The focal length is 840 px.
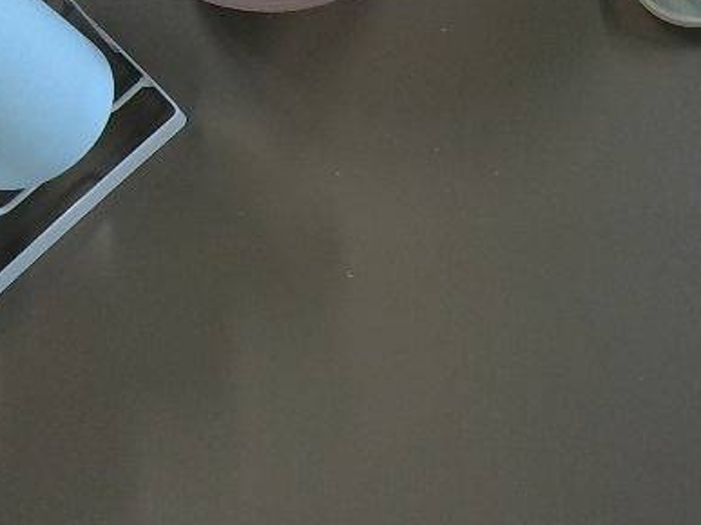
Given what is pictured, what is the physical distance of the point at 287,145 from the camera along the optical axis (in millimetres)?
426

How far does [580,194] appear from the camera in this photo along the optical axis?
0.409 meters

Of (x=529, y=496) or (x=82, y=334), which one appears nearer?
(x=529, y=496)

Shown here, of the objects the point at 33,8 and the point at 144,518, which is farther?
the point at 144,518

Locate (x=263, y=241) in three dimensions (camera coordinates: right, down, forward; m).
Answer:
(-0.042, -0.010, 0.418)

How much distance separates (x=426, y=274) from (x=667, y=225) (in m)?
0.121

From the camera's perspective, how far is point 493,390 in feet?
1.302

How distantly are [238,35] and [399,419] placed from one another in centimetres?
21.2

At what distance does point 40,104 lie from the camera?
315mm

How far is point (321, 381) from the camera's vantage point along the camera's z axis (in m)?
0.405

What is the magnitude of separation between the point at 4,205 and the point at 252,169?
0.123 metres

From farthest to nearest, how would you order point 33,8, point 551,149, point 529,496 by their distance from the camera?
point 551,149 > point 529,496 > point 33,8

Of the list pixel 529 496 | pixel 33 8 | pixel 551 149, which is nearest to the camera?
pixel 33 8

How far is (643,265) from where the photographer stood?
0.401 metres

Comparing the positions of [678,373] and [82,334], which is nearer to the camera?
[678,373]

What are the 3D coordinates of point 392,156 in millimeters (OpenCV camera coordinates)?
(21, -53, 420)

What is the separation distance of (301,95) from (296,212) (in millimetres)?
62

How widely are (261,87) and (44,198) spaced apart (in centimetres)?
12.0

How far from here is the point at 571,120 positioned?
41.6 cm

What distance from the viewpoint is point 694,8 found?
0.416 meters

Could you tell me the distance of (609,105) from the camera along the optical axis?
41.5cm

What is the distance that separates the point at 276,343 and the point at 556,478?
0.145 meters

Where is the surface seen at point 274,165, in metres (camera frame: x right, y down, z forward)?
(-0.038, -0.049, 0.425)
